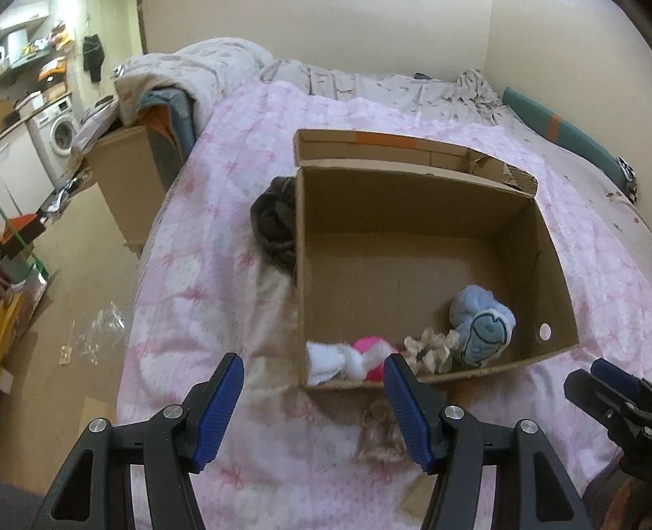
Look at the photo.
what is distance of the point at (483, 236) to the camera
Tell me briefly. Roughly 0.338 m from the viewpoint.
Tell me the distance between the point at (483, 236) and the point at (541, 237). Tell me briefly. Roughly 0.094 m.
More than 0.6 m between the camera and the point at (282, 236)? no
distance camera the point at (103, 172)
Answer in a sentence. The point at (103, 172) sits about 0.623 m away.
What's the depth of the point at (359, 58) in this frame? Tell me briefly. 1.287 m.
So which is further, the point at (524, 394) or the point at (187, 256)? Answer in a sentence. The point at (187, 256) sits farther back.
